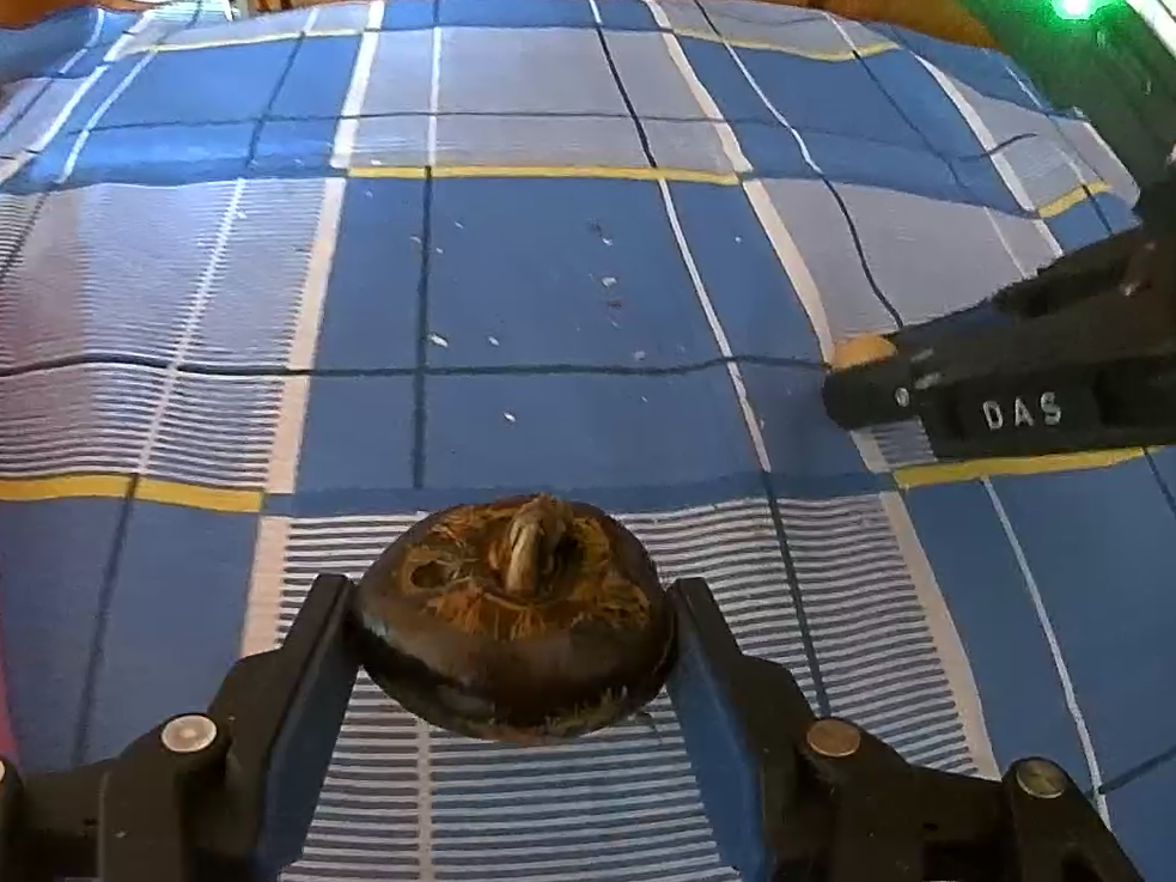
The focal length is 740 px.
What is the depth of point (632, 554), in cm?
10.7
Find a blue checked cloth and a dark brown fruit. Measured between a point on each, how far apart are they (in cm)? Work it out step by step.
Blue checked cloth: pixel (513, 283), depth: about 24.7 cm
Dark brown fruit: pixel (516, 636), depth: about 9.5 cm
Difference in the image plane: about 7.1 cm
Depth difference = 24.7 - 9.5 = 15.2 cm
Distance = sqrt(difference in the image plane^2 + depth difference^2) = sqrt(7.1^2 + 15.2^2) = 16.8 cm
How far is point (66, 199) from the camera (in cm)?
26.8
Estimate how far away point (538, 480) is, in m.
0.195
